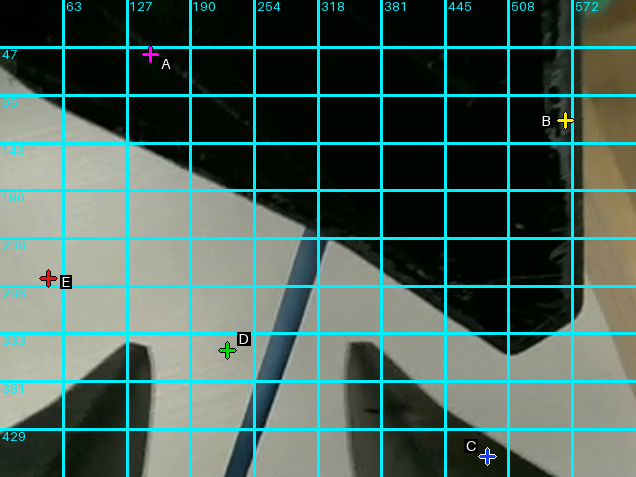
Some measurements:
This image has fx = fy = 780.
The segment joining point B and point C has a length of 3.9 cm.
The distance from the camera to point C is 9.2 cm.
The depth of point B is 8.4 cm.
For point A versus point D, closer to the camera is point A.
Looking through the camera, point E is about 46.3 cm away.
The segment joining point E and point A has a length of 40.7 cm.
